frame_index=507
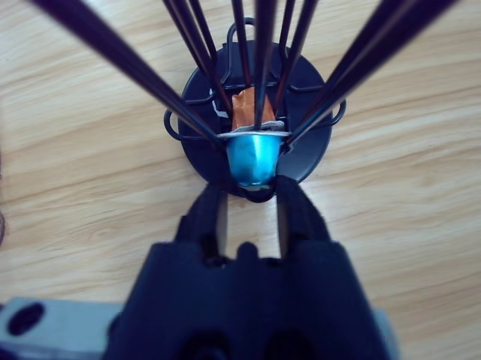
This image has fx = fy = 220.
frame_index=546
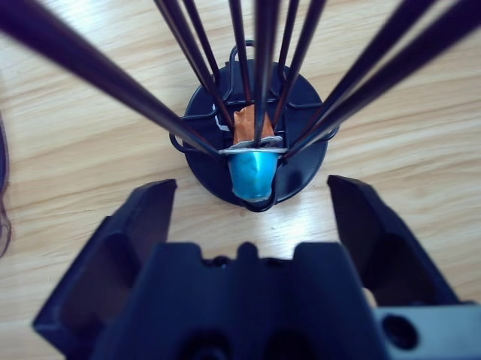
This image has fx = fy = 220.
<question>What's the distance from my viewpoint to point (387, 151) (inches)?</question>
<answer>Roughly 6.8 in.</answer>
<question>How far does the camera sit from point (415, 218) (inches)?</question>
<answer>Roughly 6.9 in.</answer>
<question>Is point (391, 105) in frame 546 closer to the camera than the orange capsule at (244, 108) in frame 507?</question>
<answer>No.</answer>
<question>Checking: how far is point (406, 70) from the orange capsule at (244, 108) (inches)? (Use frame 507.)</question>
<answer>Roughly 5.2 in.</answer>
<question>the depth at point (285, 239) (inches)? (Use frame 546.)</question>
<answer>Roughly 7.0 in.</answer>
